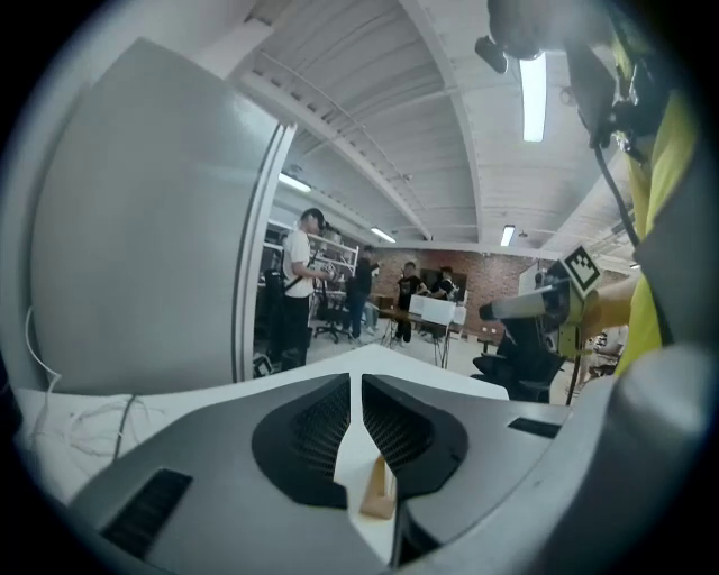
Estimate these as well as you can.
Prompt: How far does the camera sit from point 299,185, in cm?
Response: 248.8 cm

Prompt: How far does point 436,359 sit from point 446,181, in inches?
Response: 118.9 in

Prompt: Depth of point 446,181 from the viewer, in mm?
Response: 2374 mm

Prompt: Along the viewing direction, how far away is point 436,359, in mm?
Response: 2634 mm

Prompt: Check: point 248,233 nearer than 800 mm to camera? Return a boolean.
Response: true

